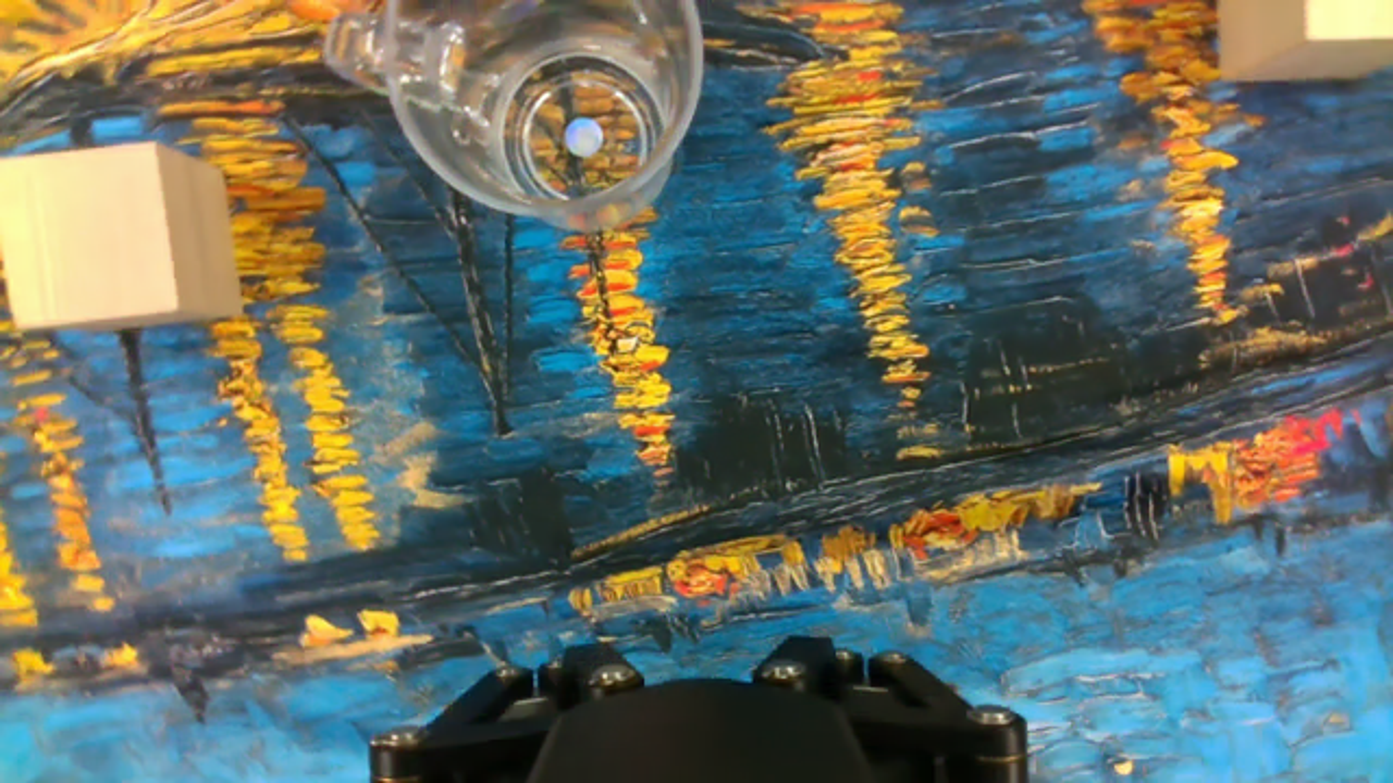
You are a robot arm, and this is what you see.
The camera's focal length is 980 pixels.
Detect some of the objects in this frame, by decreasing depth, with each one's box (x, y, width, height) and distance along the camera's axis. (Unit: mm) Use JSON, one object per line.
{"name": "clear plastic cup", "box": [324, 0, 379, 231], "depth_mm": 407}
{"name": "wooden block", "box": [0, 144, 242, 187], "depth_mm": 349}

